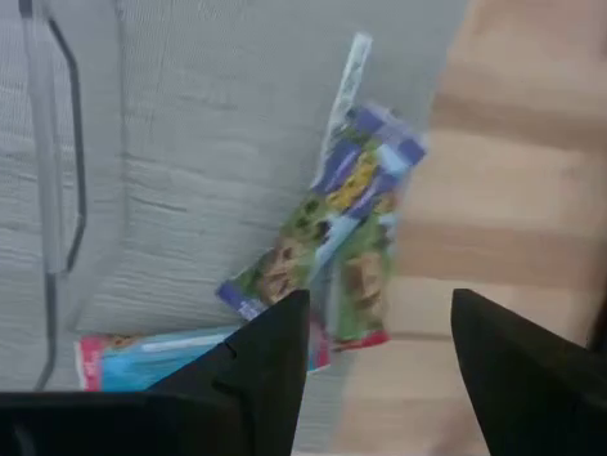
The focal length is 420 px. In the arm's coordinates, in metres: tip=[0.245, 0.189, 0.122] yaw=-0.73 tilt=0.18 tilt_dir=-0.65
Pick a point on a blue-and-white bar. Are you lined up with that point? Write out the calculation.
Blue-and-white bar: pixel (161, 357)
Spot straight below the gripper: (322, 194)
Offset right in the image: about -0.096 m
Offset up in the image: about -0.097 m
Image right, in the arm's axes = (cos(yaw), sin(yaw)) = (cos(-0.73), sin(-0.73)) = (0.745, -0.667)
Image up, in the arm's axes = (-sin(yaw), cos(yaw)) = (0.667, 0.745)
Move = offset right * image right + offset up * image up = -0.096 * (0.745, -0.667) + (-0.097) * (0.667, 0.745) = (-0.136, -0.008) m
New position = tip + move = (0.245, 0.189) + (-0.136, -0.008) = (0.109, 0.181) m
Length of the move = sqrt((-0.136)^2 + (-0.008)^2) = 0.136 m
Lined up (within 0.02 m)? 0.136 >= 0.02, so no
